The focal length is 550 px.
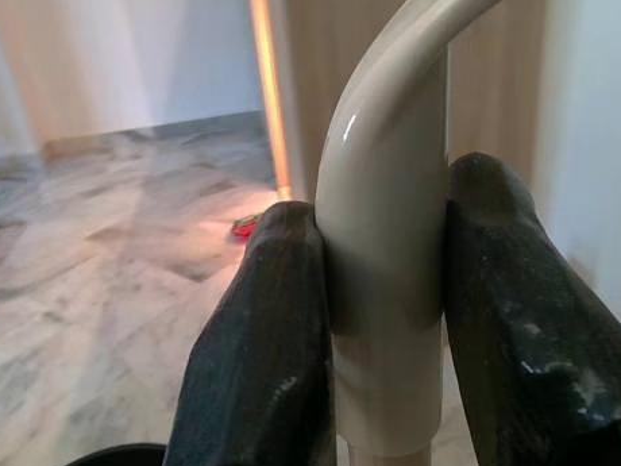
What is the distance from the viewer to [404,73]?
0.07m

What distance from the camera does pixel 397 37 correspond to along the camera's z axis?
67mm

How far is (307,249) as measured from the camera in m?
0.08

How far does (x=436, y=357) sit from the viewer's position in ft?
0.32

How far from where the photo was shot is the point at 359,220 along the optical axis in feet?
0.26

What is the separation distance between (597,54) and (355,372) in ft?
3.14

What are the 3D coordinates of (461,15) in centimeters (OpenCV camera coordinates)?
(1.8, -2.6, 6.4)

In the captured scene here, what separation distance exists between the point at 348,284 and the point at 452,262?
0.02 metres

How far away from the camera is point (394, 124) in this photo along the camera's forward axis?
0.07 m

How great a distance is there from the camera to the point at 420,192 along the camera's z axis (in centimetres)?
7.7

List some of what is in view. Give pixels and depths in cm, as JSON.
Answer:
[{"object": "dustpan", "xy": [389, 223], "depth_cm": 7.8}]

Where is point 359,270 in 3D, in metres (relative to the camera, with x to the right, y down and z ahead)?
(0.008, 0.006, 0.083)

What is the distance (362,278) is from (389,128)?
0.93 inches

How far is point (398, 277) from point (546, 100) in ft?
3.44

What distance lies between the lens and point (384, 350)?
9.0 cm
